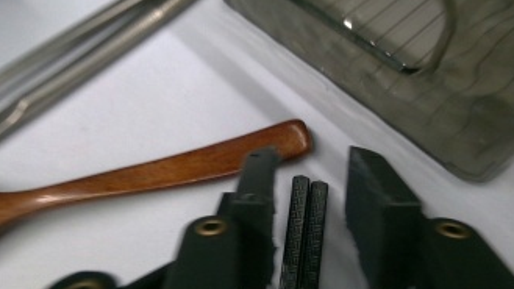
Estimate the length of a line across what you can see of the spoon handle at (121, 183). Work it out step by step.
Physical span ~ 10.4 cm
Edge pixels: (20, 211), (308, 134)
Span in the image = sqrt((308 - 20)**2 + (211 - 134)**2) = 298 px
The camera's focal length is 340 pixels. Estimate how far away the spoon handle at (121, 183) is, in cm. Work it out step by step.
Depth = focal length * physical span / span in the image = 340 * 10.4 / 298 = 11.9 cm
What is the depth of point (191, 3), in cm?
17.4
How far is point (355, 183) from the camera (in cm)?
8.7
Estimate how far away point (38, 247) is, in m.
0.121
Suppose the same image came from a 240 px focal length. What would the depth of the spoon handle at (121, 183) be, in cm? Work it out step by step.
Depth = focal length * physical span / span in the image = 240 * 10.4 / 298 = 8.4 cm
